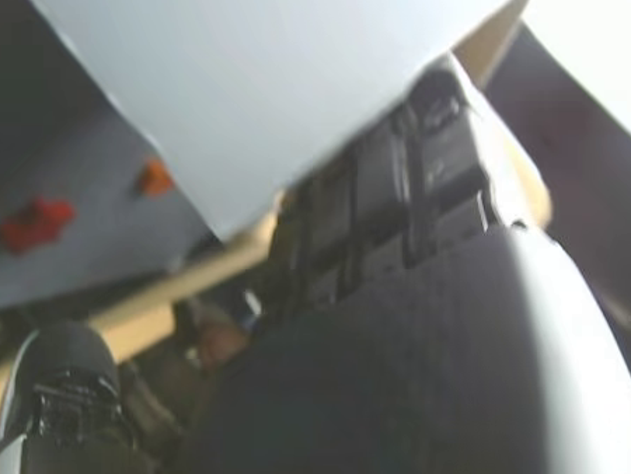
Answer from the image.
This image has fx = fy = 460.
**Question:** Tell me which of the surface at (548, 70) and the surface at (191, 139) is more distant from the lens.
[A] the surface at (191, 139)
[B] the surface at (548, 70)
**Answer:** B

**Question:** What's the distance from my viewpoint to the surface at (180, 55)?
[A] 14.9 cm
[B] 27.2 cm
**Answer:** A

**Question:** The surface at (9, 14) — depth?
[A] 21.4 cm
[B] 6.3 cm
[C] 11.6 cm
[D] 39.5 cm
**Answer:** A

**Question:** What's the camera's distance to the surface at (572, 131)?
[A] 77.8 cm
[B] 209.6 cm
[C] 127.7 cm
[D] 47.3 cm
**Answer:** D

**Question:** Of the surface at (598, 98) and the surface at (232, 46), which is a longer way from the camera?
[A] the surface at (598, 98)
[B] the surface at (232, 46)
**Answer:** A

**Question:** The surface at (9, 14) is how far from the surface at (598, 98)?
[A] 73.1 cm
[B] 47.6 cm
[C] 31.0 cm
[D] 20.2 cm
**Answer:** B

**Question:** How far apart, point to point, are the surface at (232, 46) and the surface at (180, 55)?
[A] 3.2 cm
[B] 1.8 cm
[C] 5.6 cm
**Answer:** B

